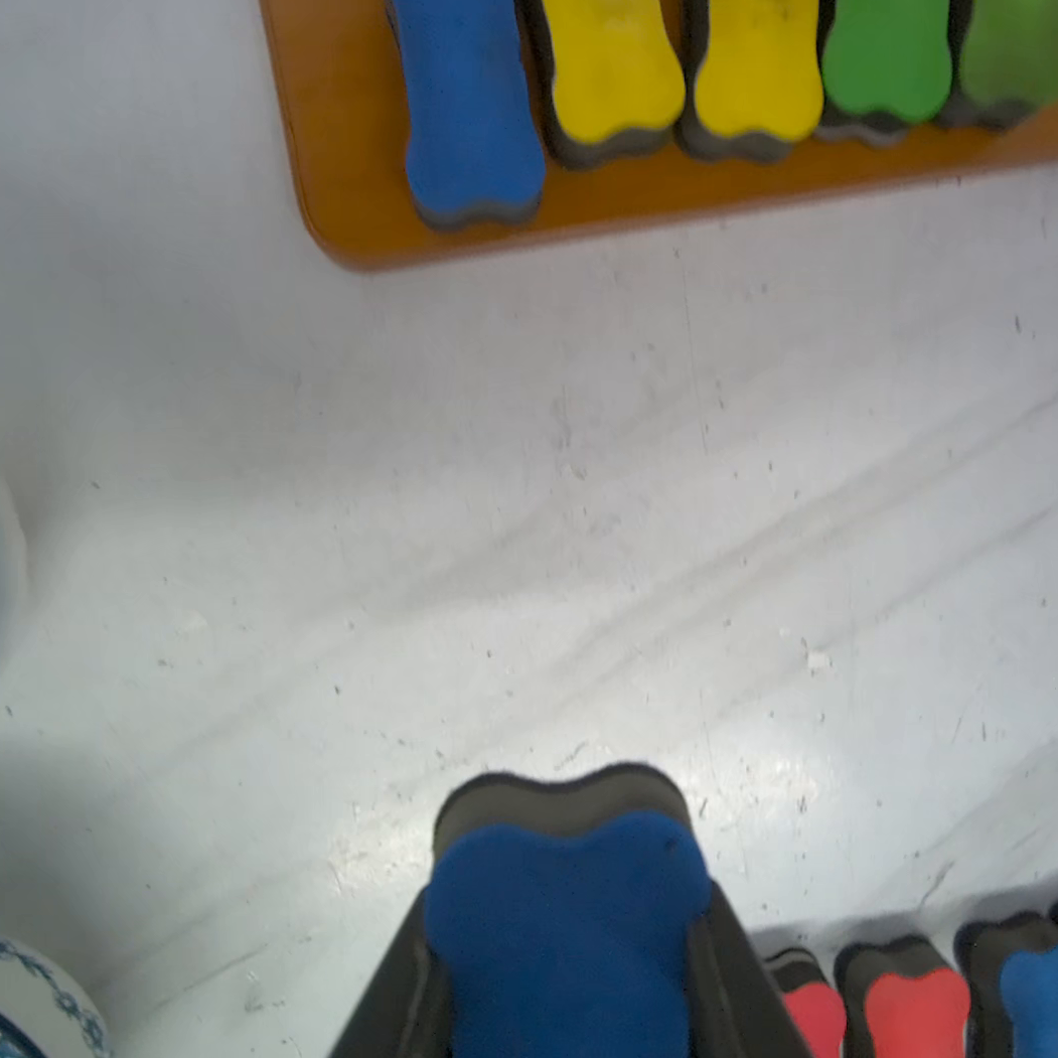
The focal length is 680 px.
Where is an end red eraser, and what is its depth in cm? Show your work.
Pixel: (906, 996)
Edge pixels: (847, 1030), (964, 1030)
Span in pixels = 964 - 847 = 117 px
True span ≈ 3.9 cm
Depth = focal length · true span / span in pixels = 680 · 3.9 / 117 = 22.7 cm
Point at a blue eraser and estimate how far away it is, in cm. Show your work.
Pixel: (476, 161)
Edge pixels: (404, 77), (523, 60)
Span in pixels = √((523 - 404)² + (77 - 60)²) = 120 px
True span ≈ 3.1 cm
Depth = focal length · true span / span in pixels = 680 · 3.1 / 120 = 17.6 cm
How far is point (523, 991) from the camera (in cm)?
7.6
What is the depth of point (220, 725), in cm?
21.0
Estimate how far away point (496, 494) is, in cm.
21.3
